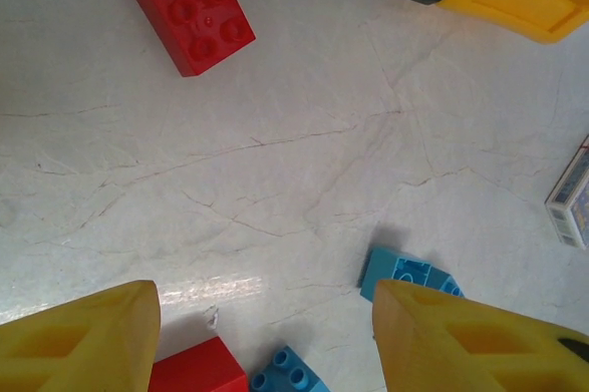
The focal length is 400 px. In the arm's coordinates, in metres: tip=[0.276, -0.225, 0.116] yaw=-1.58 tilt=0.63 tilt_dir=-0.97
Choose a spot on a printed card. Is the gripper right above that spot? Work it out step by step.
Printed card: at (571, 197)
Where the gripper would land: (152, 212)
Offset right in the picture: about 0.346 m
Offset up in the picture: about -0.031 m (as if seen from straight overhead; perspective puts the point's pixel above the landing spot)
Picture right, in the arm's axes = (cos(yaw), sin(yaw)) = (cos(-1.58), sin(-1.58)) = (-0.009, -1.000)
Picture up, in the arm's axes = (-sin(yaw), cos(yaw)) = (1.000, -0.009)
Move = offset right * picture right + offset up * picture up = 0.346 * (-0.009, -1.000) + (-0.031) * (1.000, -0.009) = (-0.034, -0.346) m
New position = tip + move = (0.276, -0.225) + (-0.034, -0.346) = (0.242, -0.571) m
Length of the move = sqrt((-0.034)^2 + (-0.346)^2) = 0.348 m
Lined up (within 0.02 m)? 0.348 >= 0.02, so no
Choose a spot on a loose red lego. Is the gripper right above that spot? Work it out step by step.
Loose red lego: at (188, 3)
Where the gripper would land: (152, 212)
Offset right in the picture: about 0.011 m
Offset up in the picture: about 0.086 m
Picture right, in the arm's axes = (cos(yaw), sin(yaw)) = (cos(-1.58), sin(-1.58)) = (-0.009, -1.000)
Picture up, in the arm's axes = (-sin(yaw), cos(yaw)) = (1.000, -0.009)
Move = offset right * picture right + offset up * picture up = 0.011 * (-0.009, -1.000) + 0.086 * (1.000, -0.009) = (0.086, -0.012) m
New position = tip + move = (0.276, -0.225) + (0.086, -0.012) = (0.362, -0.237) m
Length of the move = sqrt(0.086^2 + (-0.012)^2) = 0.087 m
Lined up (within 0.02 m)? 0.087 >= 0.02, so no
